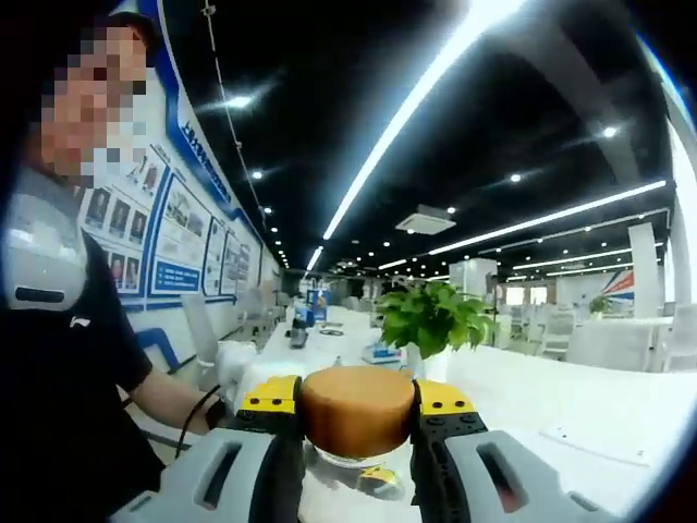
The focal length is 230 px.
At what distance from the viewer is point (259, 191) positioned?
375.0cm

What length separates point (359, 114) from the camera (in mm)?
2009

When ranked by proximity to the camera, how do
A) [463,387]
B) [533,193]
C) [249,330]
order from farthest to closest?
1. [249,330]
2. [533,193]
3. [463,387]

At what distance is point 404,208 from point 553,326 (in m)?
3.183

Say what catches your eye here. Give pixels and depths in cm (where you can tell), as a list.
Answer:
- leafy green potted plant (433, 318): 59.4 cm
- jar (349, 463)
- desk (566, 404)

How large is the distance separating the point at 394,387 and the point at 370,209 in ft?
14.532

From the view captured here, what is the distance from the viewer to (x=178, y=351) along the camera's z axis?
1638 mm

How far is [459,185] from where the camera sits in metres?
3.116

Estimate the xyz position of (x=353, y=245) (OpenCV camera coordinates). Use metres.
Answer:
(-0.128, -0.578, 5.786)

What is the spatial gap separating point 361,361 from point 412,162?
107.88 inches

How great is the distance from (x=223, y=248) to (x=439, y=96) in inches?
139.21

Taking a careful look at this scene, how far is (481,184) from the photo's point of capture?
292.3 cm

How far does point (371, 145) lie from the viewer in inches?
97.89

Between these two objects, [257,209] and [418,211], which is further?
[257,209]

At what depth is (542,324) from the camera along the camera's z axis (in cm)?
208.6

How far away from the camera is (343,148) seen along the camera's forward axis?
2.587 metres

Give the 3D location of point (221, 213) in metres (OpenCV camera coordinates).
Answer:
(-2.068, -0.843, 2.981)
